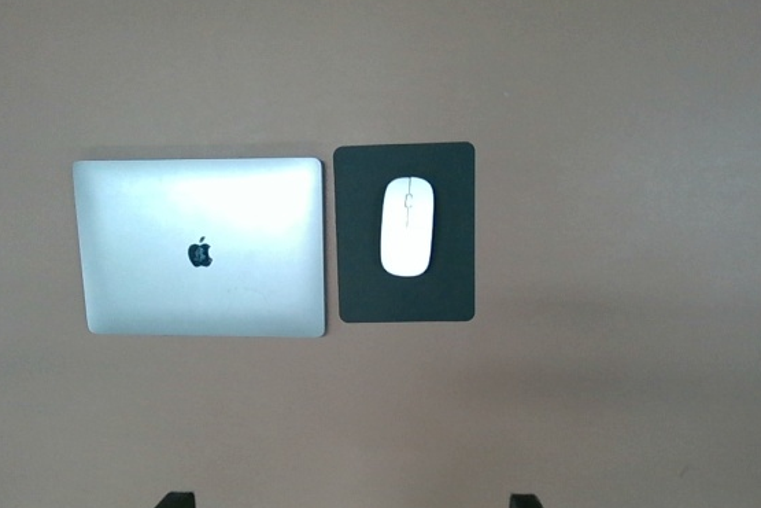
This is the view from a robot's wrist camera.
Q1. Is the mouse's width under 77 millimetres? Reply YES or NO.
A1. YES

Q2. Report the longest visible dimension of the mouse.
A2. 114 millimetres

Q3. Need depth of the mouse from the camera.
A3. 615 millimetres

